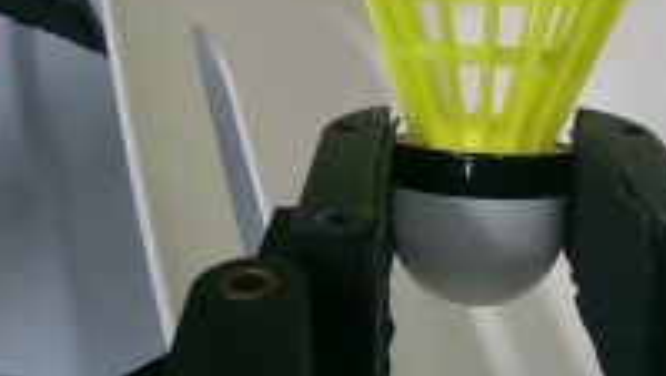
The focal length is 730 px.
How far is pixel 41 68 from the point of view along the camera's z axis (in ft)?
1.078

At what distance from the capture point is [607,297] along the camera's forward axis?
8.4 centimetres

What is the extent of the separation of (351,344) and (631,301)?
0.099 feet

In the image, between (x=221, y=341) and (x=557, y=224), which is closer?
(x=221, y=341)

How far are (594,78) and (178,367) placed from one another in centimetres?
23.2

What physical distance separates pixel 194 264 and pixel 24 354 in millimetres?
188

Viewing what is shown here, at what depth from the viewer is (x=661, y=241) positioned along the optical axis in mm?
69

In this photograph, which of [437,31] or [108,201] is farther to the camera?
[108,201]

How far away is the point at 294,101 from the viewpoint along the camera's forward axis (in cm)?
22.8

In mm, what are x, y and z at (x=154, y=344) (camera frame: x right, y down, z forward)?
(-62, 55, 272)

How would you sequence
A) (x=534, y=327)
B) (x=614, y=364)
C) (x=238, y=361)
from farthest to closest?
(x=534, y=327)
(x=614, y=364)
(x=238, y=361)

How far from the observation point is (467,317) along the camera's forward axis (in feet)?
0.795

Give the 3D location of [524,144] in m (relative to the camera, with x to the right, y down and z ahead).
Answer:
(0.024, -0.006, 0.090)

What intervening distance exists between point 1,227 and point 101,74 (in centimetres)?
7.3

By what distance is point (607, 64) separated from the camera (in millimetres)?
257

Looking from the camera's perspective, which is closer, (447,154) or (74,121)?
(447,154)

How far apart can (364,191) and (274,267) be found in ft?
0.047

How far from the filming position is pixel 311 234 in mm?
75

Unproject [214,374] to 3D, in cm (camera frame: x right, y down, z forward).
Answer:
(-0.9, 1.4, 6.0)

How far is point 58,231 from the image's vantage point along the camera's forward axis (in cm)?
29.9

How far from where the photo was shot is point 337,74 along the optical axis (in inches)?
10.47

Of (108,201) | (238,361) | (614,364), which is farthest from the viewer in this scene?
(108,201)

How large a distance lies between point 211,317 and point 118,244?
9.23 inches
